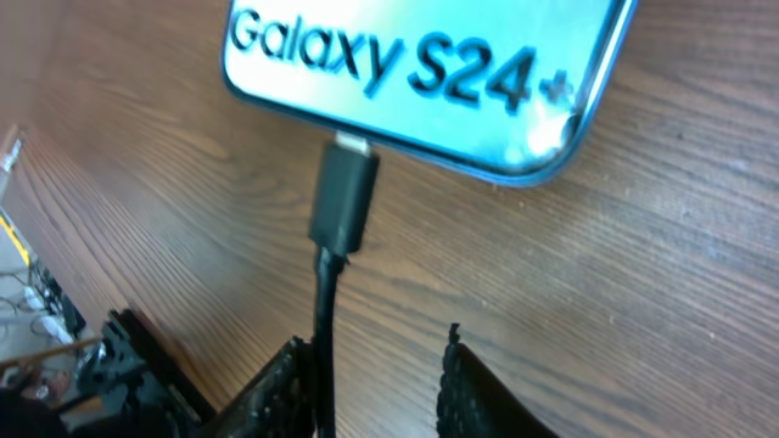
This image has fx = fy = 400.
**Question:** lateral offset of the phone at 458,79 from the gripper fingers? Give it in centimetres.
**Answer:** Around 1.1 centimetres right.

